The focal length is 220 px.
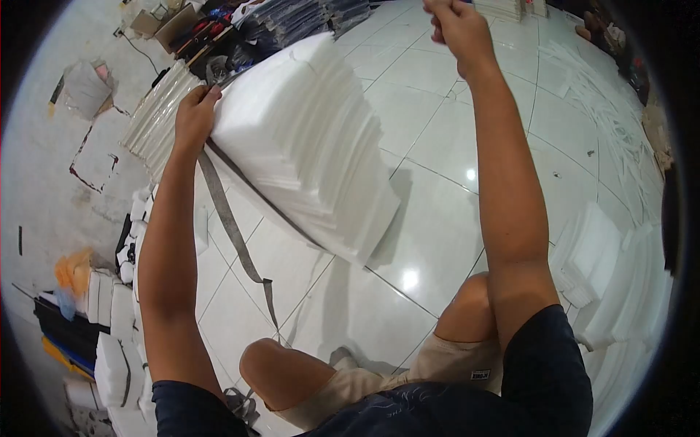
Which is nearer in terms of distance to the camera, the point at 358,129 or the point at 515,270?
the point at 515,270

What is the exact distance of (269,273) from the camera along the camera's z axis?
2.754ft

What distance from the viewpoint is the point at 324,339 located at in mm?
673

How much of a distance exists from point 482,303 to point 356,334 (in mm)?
487

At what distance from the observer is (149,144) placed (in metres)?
1.031

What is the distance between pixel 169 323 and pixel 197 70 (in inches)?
85.33

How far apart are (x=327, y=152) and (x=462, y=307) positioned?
308mm

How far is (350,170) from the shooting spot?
0.403 meters

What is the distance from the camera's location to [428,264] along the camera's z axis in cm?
65.0

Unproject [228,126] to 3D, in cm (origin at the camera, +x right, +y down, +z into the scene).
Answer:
(-14.4, -12.5, 25.2)

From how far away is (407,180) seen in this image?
74.5 centimetres

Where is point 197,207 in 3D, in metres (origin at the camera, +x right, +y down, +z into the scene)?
(-0.851, -0.076, 1.169)

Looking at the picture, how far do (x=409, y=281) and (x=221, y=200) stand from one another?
0.566m

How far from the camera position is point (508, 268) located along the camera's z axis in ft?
0.649

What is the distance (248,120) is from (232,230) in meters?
0.294

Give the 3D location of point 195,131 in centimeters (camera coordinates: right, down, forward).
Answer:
(-19.8, -12.5, 25.0)

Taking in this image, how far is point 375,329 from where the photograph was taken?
61.6 centimetres

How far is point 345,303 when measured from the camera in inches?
26.91

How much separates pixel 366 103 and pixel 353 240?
0.313 metres
